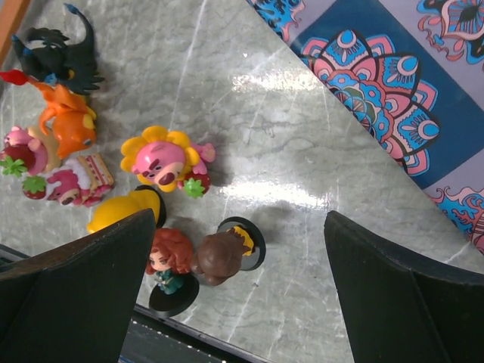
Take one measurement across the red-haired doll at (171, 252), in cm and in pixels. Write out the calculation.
True size ≈ 5.5 cm
Edges: (162, 290), (178, 230)
Apparent size = √((178 - 162)² + (290 - 230)²) = 62 px
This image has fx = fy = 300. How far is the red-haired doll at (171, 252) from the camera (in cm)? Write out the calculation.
Distance = focal length · true size / apparent size = 300 · 5.5 / 62 = 26.6 cm
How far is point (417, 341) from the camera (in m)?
0.068
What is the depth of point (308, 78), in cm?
19.6
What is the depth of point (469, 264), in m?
0.172
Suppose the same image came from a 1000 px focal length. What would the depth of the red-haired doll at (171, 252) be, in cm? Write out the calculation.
Distance = focal length · true size / apparent size = 1000 · 5.5 / 62 = 88.7 cm
